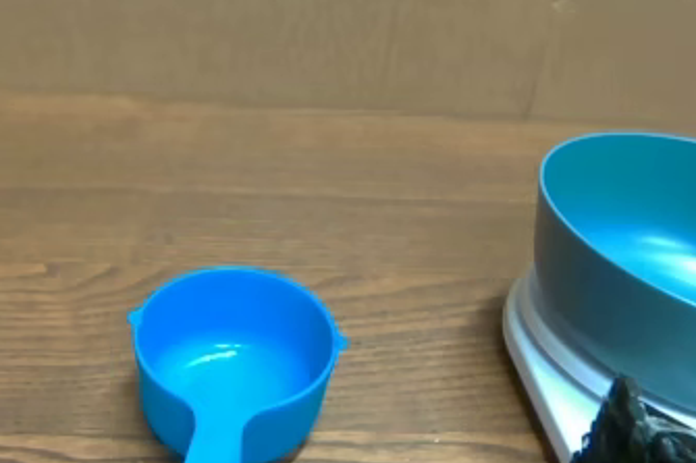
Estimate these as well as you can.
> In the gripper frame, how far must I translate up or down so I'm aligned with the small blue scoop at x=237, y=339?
down by 13.8 cm
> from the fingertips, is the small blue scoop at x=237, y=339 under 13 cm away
no
